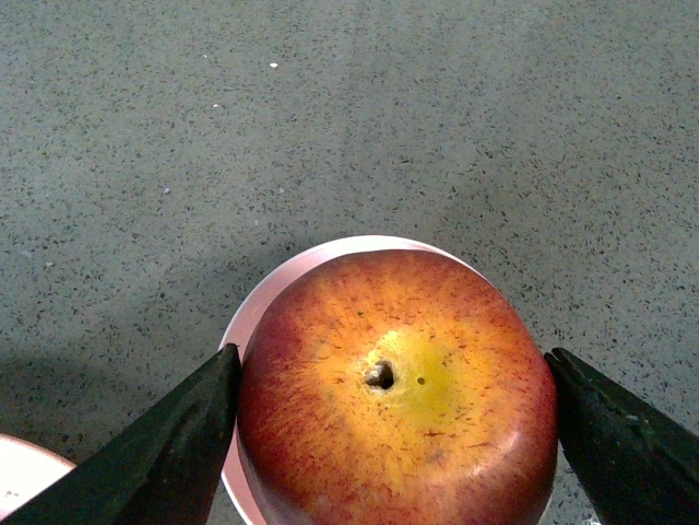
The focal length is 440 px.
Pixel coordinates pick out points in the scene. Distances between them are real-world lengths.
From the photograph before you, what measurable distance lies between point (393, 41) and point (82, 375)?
271mm

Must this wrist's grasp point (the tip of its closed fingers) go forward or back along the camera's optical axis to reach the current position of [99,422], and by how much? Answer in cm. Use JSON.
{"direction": "forward", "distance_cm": 7.4}

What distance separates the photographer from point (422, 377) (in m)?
0.081

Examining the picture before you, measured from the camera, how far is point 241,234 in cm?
22.1

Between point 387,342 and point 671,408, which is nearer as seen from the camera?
point 387,342

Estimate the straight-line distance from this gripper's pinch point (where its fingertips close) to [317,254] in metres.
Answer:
0.082

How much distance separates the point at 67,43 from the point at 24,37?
1.02 inches

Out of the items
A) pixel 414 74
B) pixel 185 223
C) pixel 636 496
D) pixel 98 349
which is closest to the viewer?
pixel 636 496

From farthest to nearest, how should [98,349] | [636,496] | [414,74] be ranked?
[414,74] → [98,349] → [636,496]

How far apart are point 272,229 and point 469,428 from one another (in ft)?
0.546

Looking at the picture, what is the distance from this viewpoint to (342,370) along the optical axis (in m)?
0.081

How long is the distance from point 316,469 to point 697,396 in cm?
21.1

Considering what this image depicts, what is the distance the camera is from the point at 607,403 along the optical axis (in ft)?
0.256

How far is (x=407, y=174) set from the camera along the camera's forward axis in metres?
0.245

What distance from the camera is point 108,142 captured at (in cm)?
24.1

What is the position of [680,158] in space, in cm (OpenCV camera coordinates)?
(20.3, -6.8, 26.4)

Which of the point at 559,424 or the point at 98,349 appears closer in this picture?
the point at 559,424

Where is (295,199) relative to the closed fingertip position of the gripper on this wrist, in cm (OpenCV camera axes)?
(-3.7, -5.8, 13.1)

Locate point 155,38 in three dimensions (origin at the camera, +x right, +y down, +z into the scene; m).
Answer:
(-0.126, -0.149, 0.281)

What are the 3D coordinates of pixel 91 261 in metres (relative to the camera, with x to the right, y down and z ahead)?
(-0.125, -0.003, 0.209)

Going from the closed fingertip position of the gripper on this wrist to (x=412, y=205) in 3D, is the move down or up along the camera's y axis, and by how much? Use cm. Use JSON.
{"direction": "up", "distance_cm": 5.6}

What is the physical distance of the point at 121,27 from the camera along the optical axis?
0.284m

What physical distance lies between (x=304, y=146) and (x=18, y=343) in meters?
0.169

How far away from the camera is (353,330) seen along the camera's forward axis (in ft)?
0.277

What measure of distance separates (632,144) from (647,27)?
0.122m

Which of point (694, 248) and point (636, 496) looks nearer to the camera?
point (636, 496)

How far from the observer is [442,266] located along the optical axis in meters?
0.094
